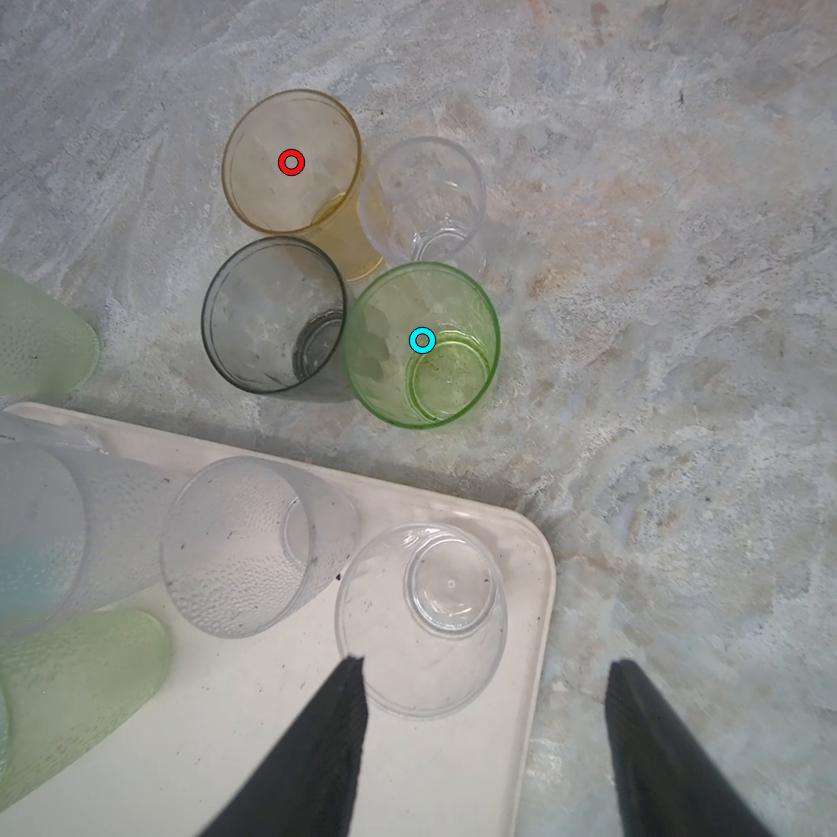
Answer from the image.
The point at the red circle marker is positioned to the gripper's left.
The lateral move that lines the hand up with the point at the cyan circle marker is 4 centimetres left.
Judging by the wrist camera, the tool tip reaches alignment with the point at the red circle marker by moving up.
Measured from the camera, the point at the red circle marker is 25 centimetres away.
